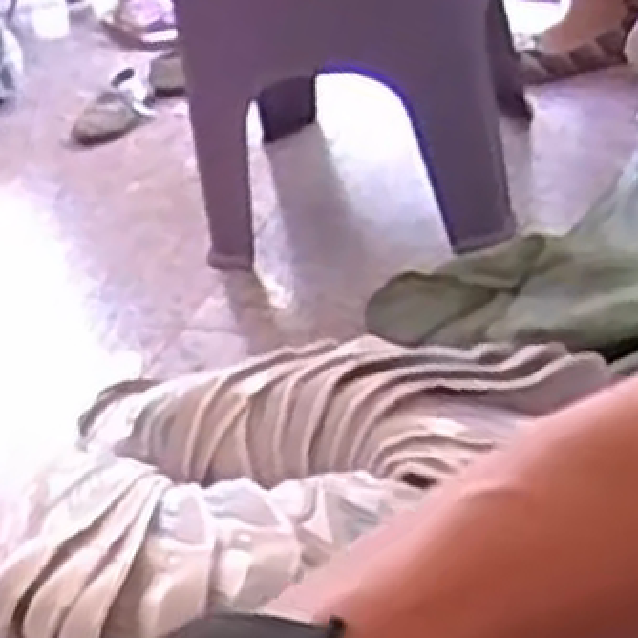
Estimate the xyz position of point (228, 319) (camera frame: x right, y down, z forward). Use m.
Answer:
(-0.096, 0.001, 1.570)

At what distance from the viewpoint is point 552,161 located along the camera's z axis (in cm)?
180.3

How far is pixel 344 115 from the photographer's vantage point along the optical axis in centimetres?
189.8

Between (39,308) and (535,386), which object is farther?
(39,308)

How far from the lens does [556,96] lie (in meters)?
1.86

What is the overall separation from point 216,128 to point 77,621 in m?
0.72

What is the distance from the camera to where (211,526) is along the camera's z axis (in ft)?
3.47

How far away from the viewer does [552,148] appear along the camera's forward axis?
5.942 ft

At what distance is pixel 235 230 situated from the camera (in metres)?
1.63

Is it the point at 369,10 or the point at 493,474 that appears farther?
the point at 369,10

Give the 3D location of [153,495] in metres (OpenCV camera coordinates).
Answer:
(-0.123, 0.132, 1.106)

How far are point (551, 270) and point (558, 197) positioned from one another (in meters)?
0.43

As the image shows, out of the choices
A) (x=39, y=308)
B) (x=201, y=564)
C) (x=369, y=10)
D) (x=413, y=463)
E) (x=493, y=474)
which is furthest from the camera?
(x=39, y=308)

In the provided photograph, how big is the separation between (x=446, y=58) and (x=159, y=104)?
1.787 ft

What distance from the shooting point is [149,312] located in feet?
5.29

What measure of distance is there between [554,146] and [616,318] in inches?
20.63

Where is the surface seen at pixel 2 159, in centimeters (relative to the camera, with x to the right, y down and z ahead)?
(-43.2, -21.9, 204.8)

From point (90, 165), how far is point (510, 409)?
0.93 metres

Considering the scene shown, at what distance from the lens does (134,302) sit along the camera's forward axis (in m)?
1.64

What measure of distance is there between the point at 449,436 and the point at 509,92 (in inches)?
32.12

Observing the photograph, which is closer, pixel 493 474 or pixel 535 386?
pixel 493 474

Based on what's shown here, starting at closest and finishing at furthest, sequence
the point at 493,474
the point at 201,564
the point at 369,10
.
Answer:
the point at 493,474 < the point at 201,564 < the point at 369,10

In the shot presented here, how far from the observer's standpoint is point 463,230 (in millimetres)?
1622
